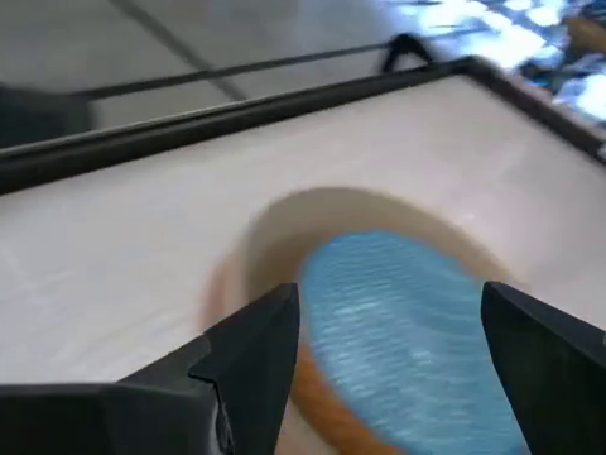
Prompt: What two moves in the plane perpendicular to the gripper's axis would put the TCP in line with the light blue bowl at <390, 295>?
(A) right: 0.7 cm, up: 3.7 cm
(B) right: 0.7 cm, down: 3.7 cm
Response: B

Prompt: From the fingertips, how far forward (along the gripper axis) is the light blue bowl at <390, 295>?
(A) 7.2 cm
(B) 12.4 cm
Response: A

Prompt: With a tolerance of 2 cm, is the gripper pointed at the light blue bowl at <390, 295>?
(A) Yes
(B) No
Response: B

